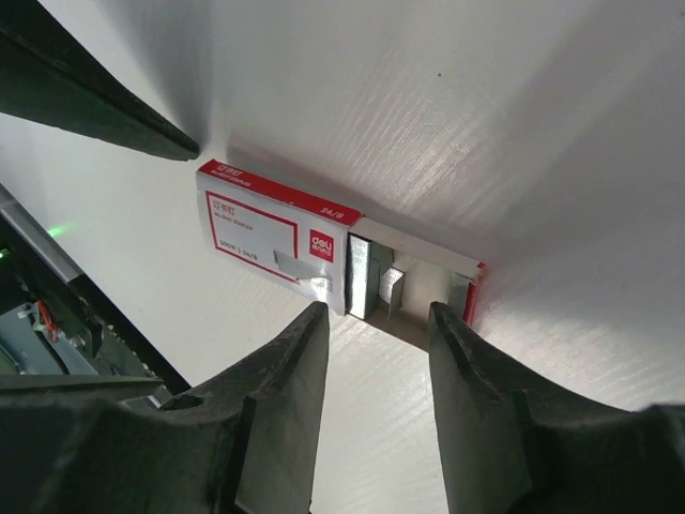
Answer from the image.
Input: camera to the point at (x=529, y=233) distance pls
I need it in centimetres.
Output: Maybe 12.1 centimetres.
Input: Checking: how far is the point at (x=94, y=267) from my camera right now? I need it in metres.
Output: Maybe 0.341 metres.
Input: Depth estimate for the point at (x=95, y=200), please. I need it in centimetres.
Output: Its depth is about 28.3 centimetres.
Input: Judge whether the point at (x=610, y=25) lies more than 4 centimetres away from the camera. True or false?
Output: True.
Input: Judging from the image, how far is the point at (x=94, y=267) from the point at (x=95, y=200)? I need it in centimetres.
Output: Just about 7.7 centimetres.
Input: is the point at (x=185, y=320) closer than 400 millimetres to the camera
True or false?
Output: True.
